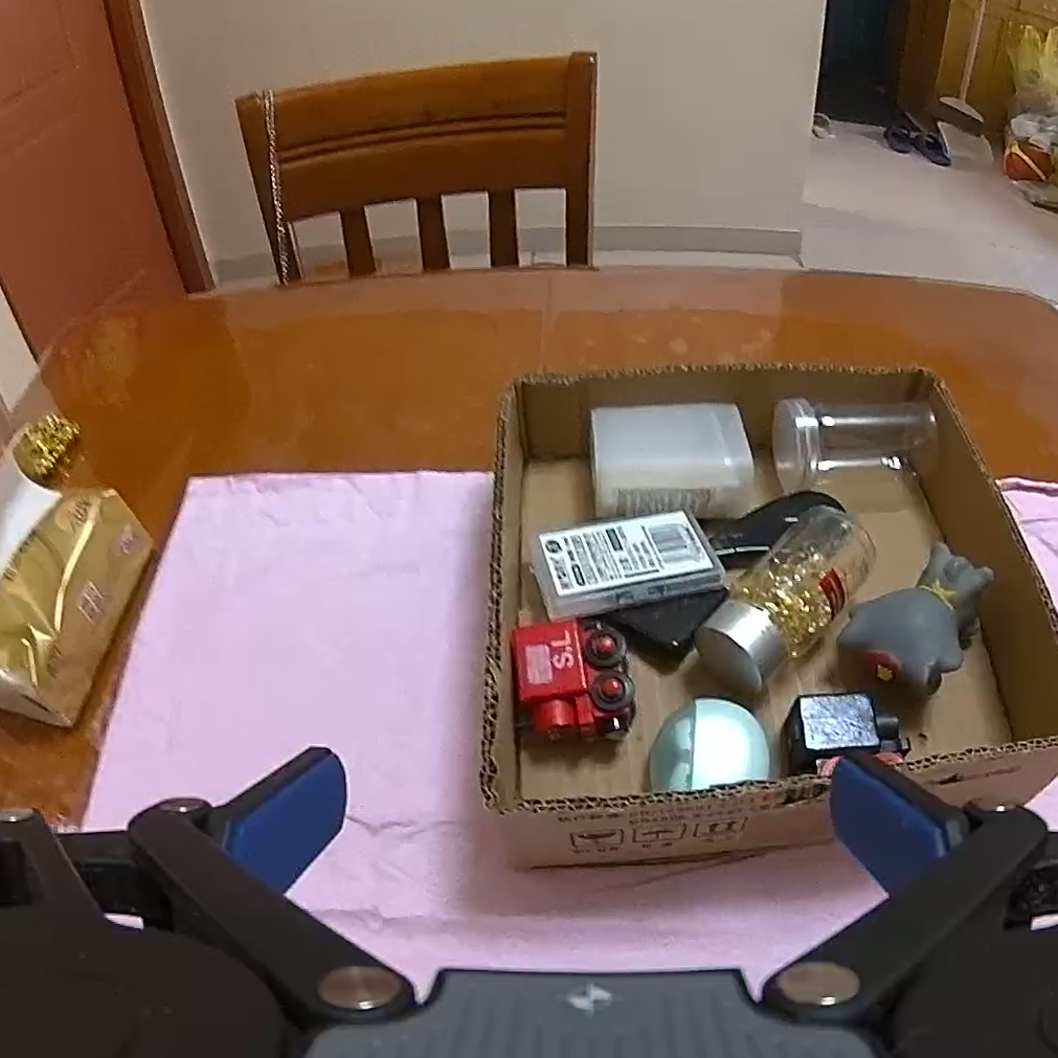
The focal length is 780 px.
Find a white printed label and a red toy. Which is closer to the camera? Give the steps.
White printed label: at (652, 546), depth ≈ 38.3 cm
Red toy: at (571, 665), depth ≈ 33.2 cm
Depths: 33.2 < 38.3
Answer: red toy
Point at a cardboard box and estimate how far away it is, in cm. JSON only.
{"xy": [1007, 721], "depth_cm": 34.3}
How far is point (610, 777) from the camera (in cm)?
33.5
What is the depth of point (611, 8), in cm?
157.1
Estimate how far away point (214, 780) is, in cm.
34.2
